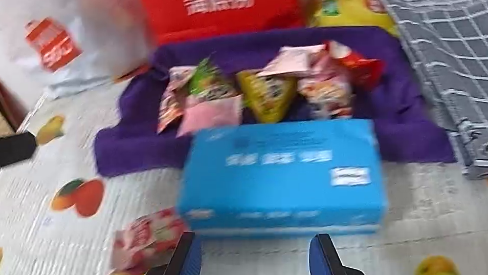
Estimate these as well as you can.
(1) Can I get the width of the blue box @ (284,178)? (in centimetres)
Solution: Approximately 9.1 cm.
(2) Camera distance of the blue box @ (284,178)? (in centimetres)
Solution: Approximately 22.8 cm.
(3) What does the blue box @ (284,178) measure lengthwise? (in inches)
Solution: Approximately 6.0 in.
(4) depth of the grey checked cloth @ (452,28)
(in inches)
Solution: Approximately 14.4 in.
